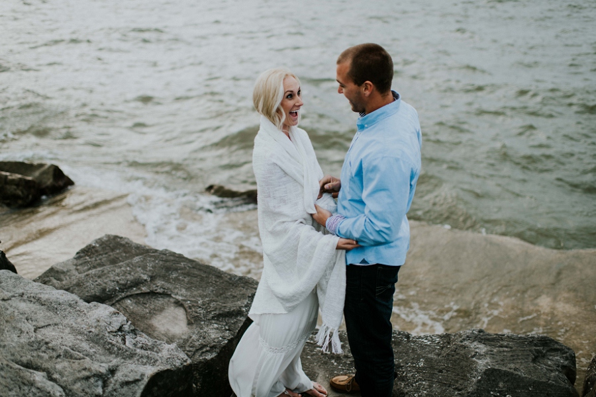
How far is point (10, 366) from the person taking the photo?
2.29 metres

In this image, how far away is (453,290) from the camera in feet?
17.7

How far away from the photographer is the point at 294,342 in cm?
282

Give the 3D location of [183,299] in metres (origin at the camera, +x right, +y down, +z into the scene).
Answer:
(-0.80, 0.70, 3.45)

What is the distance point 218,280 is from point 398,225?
181 cm

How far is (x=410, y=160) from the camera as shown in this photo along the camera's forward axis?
234 centimetres

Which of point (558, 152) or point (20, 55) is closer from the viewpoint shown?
point (558, 152)

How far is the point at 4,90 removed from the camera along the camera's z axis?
11266mm

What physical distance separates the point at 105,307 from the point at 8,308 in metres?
0.49

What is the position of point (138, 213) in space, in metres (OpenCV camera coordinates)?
(-2.19, 0.20, 6.76)

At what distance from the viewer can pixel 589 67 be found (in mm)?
12562

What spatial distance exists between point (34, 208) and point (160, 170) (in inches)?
92.1

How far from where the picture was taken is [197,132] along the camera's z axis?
10.2 metres

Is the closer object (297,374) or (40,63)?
(297,374)

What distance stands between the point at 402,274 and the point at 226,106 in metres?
7.06

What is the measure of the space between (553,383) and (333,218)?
1720 mm

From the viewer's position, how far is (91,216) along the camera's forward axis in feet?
21.4

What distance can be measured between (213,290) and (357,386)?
120cm

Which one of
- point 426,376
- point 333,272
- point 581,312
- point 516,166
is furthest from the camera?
point 516,166

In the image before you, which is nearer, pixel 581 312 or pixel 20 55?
pixel 581 312

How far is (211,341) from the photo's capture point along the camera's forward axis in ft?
10.1

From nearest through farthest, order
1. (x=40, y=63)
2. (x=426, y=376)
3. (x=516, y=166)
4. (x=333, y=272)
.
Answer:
1. (x=333, y=272)
2. (x=426, y=376)
3. (x=516, y=166)
4. (x=40, y=63)

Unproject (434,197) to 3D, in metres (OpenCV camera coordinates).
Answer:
(2.16, -0.02, 7.80)
